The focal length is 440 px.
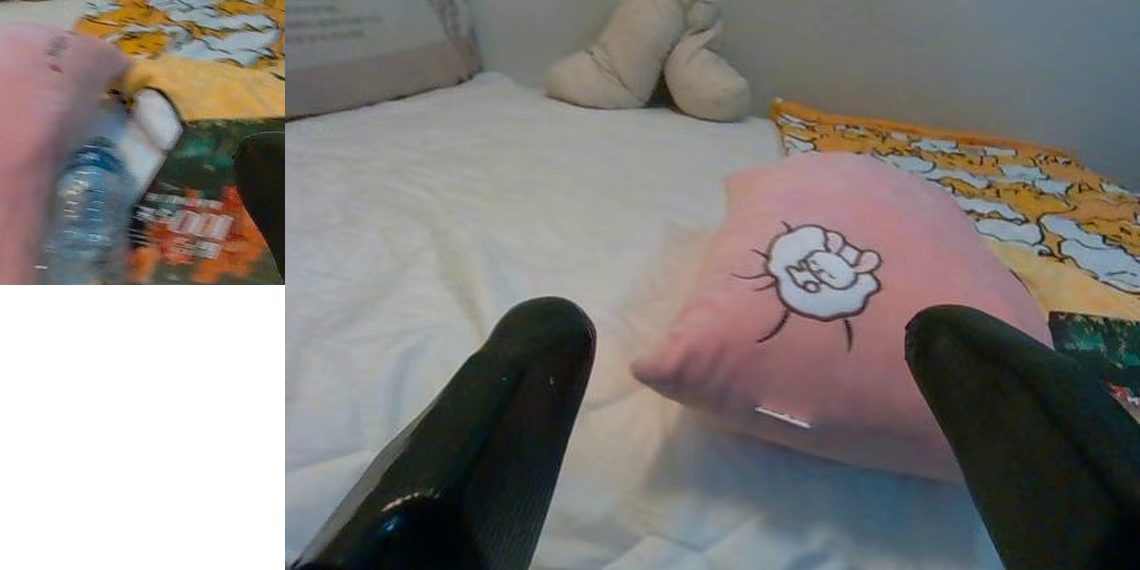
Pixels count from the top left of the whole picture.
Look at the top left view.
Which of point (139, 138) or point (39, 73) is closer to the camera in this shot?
point (39, 73)

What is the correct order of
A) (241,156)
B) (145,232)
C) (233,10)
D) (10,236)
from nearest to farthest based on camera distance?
(241,156) < (10,236) < (145,232) < (233,10)

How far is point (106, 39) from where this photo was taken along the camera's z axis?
79.7cm

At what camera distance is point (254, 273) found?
0.957 ft

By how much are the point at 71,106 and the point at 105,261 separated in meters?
0.138

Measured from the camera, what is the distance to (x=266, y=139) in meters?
0.099

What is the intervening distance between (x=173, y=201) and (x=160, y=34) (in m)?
0.478

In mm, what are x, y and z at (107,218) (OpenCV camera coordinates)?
(-28, 59, 345)

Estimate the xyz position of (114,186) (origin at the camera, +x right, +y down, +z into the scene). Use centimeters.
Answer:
(-2.3, 3.6, 36.7)

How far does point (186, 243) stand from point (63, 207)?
91 mm

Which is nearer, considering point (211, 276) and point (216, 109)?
point (211, 276)

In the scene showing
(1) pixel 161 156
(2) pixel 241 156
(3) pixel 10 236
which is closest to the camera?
(2) pixel 241 156

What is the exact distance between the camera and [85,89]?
0.435 meters

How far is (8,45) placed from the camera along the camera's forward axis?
0.403m

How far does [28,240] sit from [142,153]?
19.5 centimetres

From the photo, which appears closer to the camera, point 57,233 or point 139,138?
point 57,233

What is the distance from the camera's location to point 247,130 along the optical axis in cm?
41.4

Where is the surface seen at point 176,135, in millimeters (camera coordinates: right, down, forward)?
(32, -7, 444)

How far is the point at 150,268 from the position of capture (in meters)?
0.316

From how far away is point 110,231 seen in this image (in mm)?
342

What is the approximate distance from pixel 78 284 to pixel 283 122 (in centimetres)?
22.2

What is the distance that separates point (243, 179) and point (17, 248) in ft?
0.616

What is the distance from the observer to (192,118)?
18.09 inches
